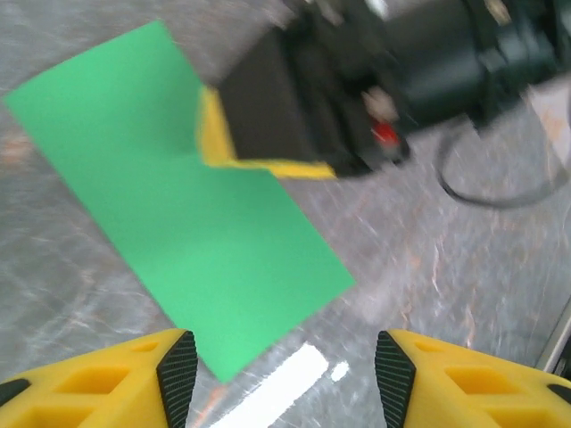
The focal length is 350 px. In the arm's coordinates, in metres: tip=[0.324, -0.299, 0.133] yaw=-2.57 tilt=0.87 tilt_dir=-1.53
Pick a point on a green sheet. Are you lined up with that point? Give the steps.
Green sheet: at (228, 256)
Spot straight below the gripper: (175, 328)
Offset right in the picture ≈ 0.030 m
Offset up in the picture ≈ 0.043 m
Picture right, in the arm's axes = (cos(yaw), sin(yaw)) = (cos(-2.57), sin(-2.57)) = (-0.841, -0.541)
Picture up, in the arm's axes = (-sin(yaw), cos(yaw)) = (0.541, -0.841)
Move = offset right * picture right + offset up * picture up = 0.030 * (-0.841, -0.541) + 0.043 * (0.541, -0.841) = (-0.002, -0.052) m
New position = tip + move = (0.324, -0.299) + (-0.002, -0.052) = (0.322, -0.351) m
Distance to move = sqrt((-0.002)^2 + (-0.052)^2) = 0.052 m
Lined up (within 0.02 m)? 0.052 >= 0.02, so no
